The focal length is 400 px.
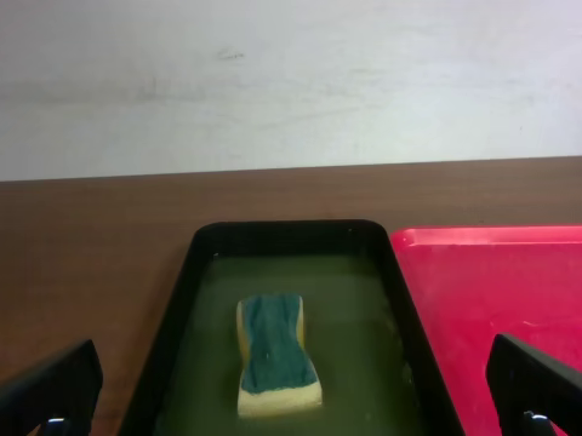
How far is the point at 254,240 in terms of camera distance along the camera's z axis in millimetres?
407

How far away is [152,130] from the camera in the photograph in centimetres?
58.9

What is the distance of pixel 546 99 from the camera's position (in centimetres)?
59.7

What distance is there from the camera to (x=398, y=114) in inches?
23.51

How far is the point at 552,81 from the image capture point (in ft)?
1.92

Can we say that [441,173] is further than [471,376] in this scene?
Yes

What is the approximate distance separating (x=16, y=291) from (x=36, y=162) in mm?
300

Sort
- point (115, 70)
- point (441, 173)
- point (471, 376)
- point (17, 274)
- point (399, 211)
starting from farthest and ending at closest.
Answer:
1. point (441, 173)
2. point (115, 70)
3. point (399, 211)
4. point (17, 274)
5. point (471, 376)

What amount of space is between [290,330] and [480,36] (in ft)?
1.65

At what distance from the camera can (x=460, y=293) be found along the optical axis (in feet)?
1.18

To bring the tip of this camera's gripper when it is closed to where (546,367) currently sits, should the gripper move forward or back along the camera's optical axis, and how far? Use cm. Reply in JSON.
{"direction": "back", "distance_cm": 2.1}

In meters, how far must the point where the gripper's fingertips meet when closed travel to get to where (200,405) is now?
0.20

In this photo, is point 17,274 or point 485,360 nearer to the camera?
point 485,360

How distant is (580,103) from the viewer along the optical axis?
1.977ft

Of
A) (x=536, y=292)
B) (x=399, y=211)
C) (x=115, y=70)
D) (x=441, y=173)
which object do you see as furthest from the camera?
(x=441, y=173)

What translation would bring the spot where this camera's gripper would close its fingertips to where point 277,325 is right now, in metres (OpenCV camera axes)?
(-0.011, 0.046, 0.198)

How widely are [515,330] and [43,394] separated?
342 mm

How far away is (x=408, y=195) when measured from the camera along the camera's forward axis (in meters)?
0.53

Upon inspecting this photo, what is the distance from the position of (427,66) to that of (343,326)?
419mm

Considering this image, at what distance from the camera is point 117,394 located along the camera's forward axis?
280mm

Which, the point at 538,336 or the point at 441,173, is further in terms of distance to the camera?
the point at 441,173

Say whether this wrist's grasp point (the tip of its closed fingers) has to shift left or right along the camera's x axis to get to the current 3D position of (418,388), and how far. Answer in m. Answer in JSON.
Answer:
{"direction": "right", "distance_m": 0.088}

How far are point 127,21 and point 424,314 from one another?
50.8cm

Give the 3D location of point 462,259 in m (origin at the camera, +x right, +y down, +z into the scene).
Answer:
(0.178, 0.043, 0.404)

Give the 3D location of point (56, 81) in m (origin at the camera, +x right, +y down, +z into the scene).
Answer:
(-0.327, -0.190, 0.550)

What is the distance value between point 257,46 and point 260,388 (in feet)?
1.48

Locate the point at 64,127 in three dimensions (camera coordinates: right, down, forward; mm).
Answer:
(-333, -133, 581)
